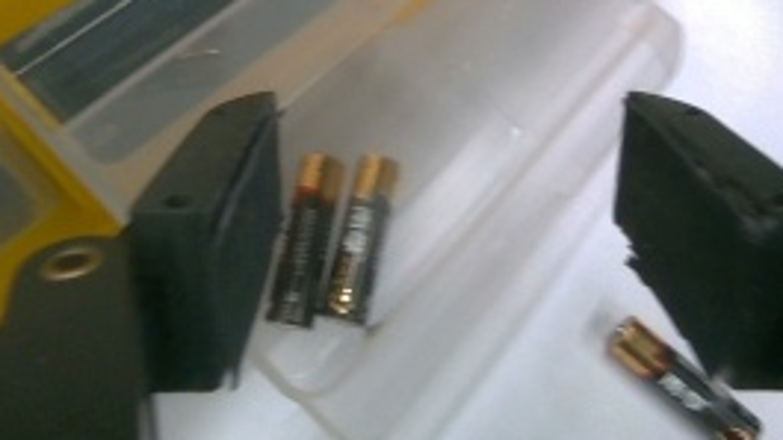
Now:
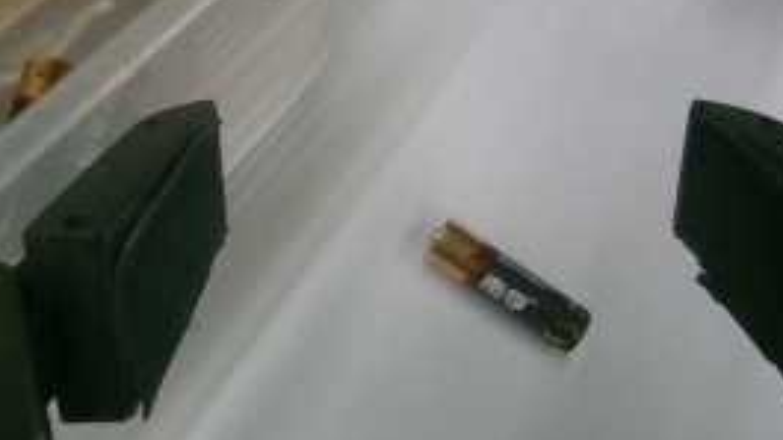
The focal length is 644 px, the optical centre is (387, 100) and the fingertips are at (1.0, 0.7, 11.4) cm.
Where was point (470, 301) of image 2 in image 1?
[648, 393]
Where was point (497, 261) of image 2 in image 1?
[679, 363]
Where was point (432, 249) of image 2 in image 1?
[618, 343]
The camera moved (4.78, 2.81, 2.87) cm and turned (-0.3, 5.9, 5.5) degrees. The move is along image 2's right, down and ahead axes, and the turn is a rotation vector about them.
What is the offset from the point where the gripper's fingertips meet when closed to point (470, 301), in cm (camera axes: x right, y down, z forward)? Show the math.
In image 1: (648, 393)
Lens distortion: small
Without the rotation = (648, 393) rotated by (0.3, -5.9, -5.5) degrees = (598, 356)
Disparity in x = 598 - 470 = 128 px
Pixels from centre = 598 - 387 = 211 px
Depth = (focal length * move right - pixels from centre * move ahead) / disparity = (644 * 4.78 - 211 * 2.87) / 128 = (3078.32 - 605.57) / 128 = 2472.75 / 128 = 19.3 cm
Right of the camera = (x - centre x) * depth / focal length = (470 - 387) * 19.3 / 644 = 2.5 cm
Down from the camera = (y - centre y) * depth / focal length = (301 - 100) * 19.3 / 644 = 6.0 cm
Offset = (right, down, depth) - fingertips = (2.5, 6.0, 19.3) - (1.0, 0.7, 11.4) = (1.5, 5.3, 7.9) cm
Would the fingertips close on that exact spot? no
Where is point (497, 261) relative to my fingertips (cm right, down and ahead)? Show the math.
In image 1: (679, 363)
Lens distortion: small
Without the rotation = (679, 363) rotated by (0.3, -5.9, -5.5) degrees = (624, 323)
Disparity in x = 624 - 497 = 127 px
Pixels from centre = 624 - 387 = 237 px
Depth = (focal length * move right - pixels from centre * move ahead) / disparity = (644 * 4.78 - 237 * 2.87) / 127 = (3078.32 - 680.19) / 127 = 2398.13 / 127 = 18.9 cm
Right of the camera = (x - centre x) * depth / focal length = (497 - 387) * 18.9 / 644 = 3.2 cm
Down from the camera = (y - centre y) * depth / focal length = (261 - 100) * 18.9 / 644 = 4.7 cm
Offset = (right, down, depth) - fingertips = (3.2, 4.7, 18.9) - (1.0, 0.7, 11.4) = (2.2, 4.0, 7.5) cm
Would the fingertips close on that exact spot? no
